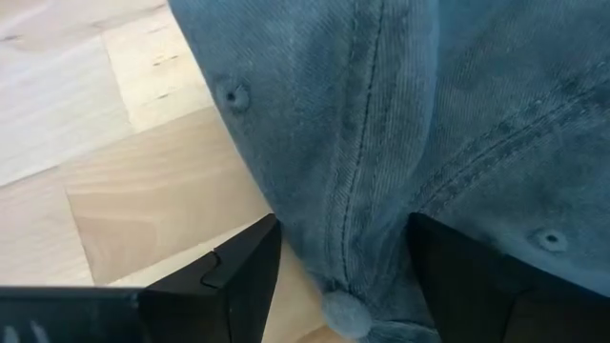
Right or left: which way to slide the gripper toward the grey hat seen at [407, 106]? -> To reach the grey hat seen at [407, 106], the hand has to go right.
